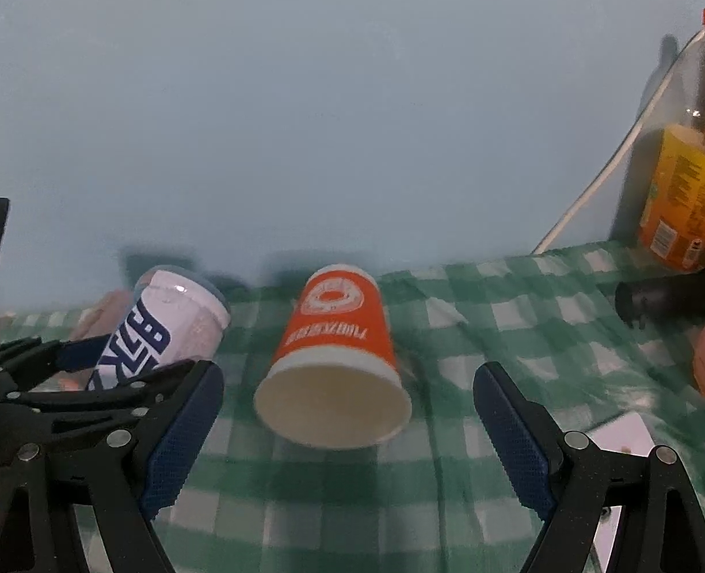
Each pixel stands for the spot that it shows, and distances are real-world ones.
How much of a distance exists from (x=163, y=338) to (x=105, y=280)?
0.248m

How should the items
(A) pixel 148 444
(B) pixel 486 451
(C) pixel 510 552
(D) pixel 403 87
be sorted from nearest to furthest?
(A) pixel 148 444, (C) pixel 510 552, (B) pixel 486 451, (D) pixel 403 87

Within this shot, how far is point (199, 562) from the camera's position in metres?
0.160

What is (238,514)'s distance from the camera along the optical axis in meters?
0.187

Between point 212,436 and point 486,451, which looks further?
point 212,436

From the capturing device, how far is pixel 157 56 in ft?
0.633

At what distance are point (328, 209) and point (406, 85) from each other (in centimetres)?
12.2

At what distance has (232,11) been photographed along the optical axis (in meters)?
0.179

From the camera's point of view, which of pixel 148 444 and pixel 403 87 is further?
pixel 403 87

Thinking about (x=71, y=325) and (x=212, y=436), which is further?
(x=71, y=325)

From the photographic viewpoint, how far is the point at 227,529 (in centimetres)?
17.9

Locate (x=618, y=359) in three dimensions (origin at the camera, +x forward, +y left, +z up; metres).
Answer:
(0.215, -0.206, -0.059)

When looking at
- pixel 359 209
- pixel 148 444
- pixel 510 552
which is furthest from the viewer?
pixel 359 209

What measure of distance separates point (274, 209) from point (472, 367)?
0.204m

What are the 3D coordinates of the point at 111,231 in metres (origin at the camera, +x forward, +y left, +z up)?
(0.297, 0.244, 0.054)

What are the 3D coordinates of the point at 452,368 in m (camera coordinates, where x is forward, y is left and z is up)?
(0.249, -0.073, -0.061)

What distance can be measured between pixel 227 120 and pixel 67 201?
0.668 ft

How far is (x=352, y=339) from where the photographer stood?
18.7 cm

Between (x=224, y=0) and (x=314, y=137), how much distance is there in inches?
5.03

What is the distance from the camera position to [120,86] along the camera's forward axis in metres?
0.204

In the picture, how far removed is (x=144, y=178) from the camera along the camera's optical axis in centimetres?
26.2

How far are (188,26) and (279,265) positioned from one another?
227 mm

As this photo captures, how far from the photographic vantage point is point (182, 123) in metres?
0.234
